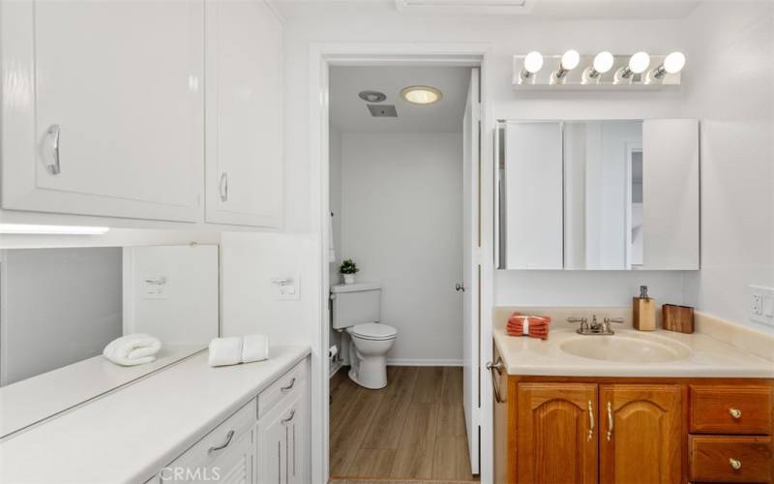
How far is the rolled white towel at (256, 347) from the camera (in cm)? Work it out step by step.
Opposite edges: (255, 334), (255, 362)
Actual span ≈ 11.7 cm
Span in pixels = 362 − 334 = 28 px
Focal length ≈ 360 px
Depth = focal length × actual span / span in pixels = 360 × 11.7 / 28 = 150.4 cm
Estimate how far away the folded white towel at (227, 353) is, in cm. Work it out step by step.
Opposite edges: (208, 351), (242, 351)
Actual span ≈ 13.6 cm
Span in pixels = 242 − 208 = 34 px
Depth = focal length × actual span / span in pixels = 360 × 13.6 / 34 = 144.0 cm
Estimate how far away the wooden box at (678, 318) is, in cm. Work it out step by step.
Opposite edges: (661, 318), (694, 318)
Actual span ≈ 15.1 cm
Span in pixels = 694 − 661 = 33 px
Depth = focal length × actual span / span in pixels = 360 × 15.1 / 33 = 164.7 cm
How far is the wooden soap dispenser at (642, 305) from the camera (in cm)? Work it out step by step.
Opposite edges: (644, 284), (643, 331)
Actual span ≈ 21.5 cm
Span in pixels = √((644 − 643)² + (331 − 284)²) = 47 px
Depth = focal length × actual span / span in pixels = 360 × 21.5 / 47 = 164.7 cm
